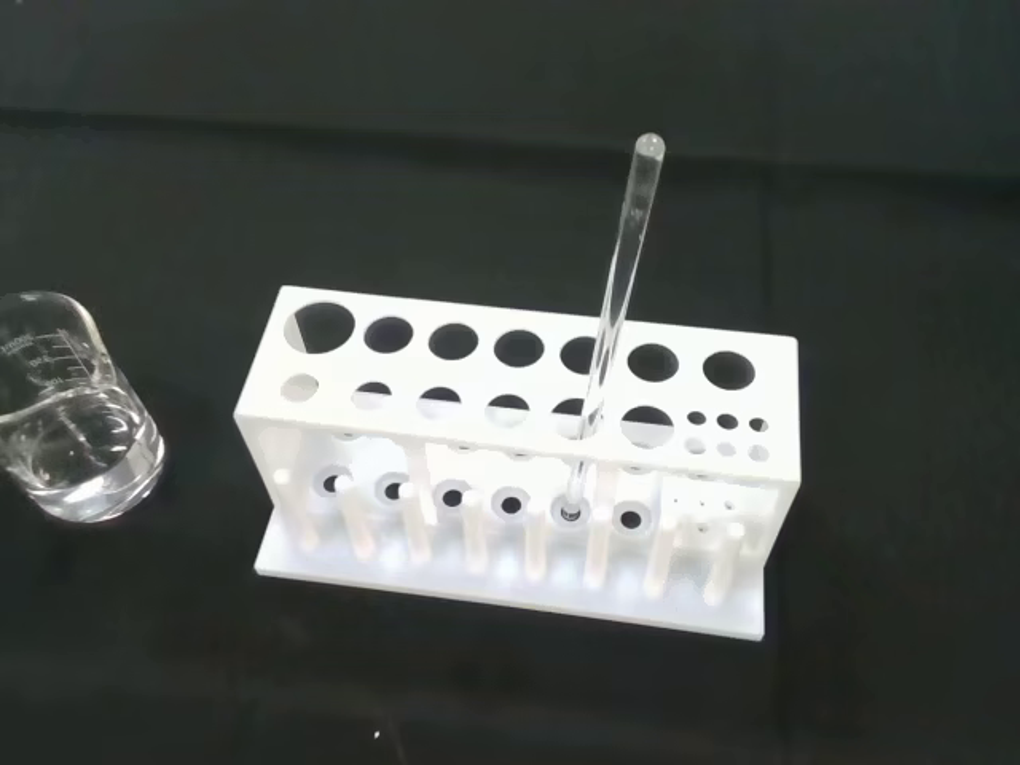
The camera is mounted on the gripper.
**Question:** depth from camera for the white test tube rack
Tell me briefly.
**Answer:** Estimated at 402 millimeters.

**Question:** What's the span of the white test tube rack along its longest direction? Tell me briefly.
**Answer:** About 226 millimeters, I think.

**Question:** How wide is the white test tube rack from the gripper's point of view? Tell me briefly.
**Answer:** Looks like 132 millimeters.

